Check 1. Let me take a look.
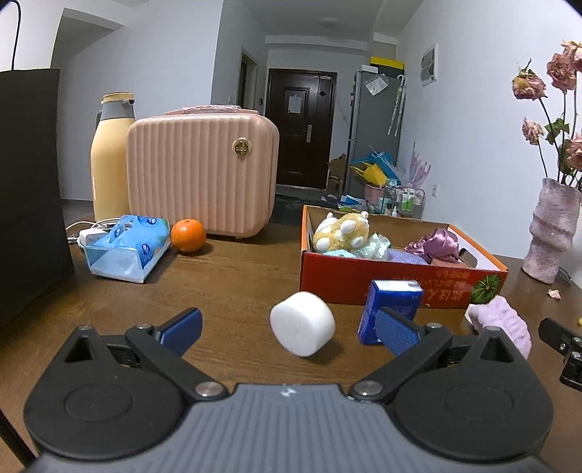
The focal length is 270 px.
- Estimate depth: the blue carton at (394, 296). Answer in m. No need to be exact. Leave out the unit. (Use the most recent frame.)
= 0.25
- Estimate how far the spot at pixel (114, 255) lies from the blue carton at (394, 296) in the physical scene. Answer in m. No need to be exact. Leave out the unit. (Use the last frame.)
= 0.36
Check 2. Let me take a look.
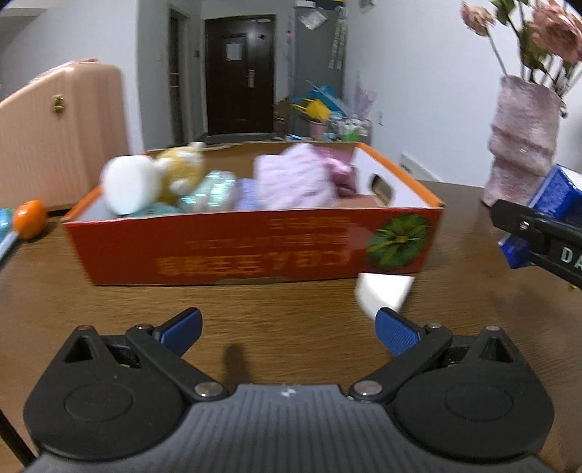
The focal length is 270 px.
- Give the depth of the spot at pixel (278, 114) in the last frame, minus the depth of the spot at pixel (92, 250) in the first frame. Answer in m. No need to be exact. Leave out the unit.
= 3.65
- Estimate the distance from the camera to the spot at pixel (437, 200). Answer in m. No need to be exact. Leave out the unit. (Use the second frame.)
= 0.21
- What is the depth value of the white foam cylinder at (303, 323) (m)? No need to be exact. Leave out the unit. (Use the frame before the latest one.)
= 0.24
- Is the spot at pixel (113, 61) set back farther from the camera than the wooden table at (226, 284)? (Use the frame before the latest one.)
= Yes.
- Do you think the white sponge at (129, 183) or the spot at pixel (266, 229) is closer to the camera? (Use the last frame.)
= spot at pixel (266, 229)
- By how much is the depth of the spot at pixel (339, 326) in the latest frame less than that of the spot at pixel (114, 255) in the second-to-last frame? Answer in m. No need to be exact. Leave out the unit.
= 0.14
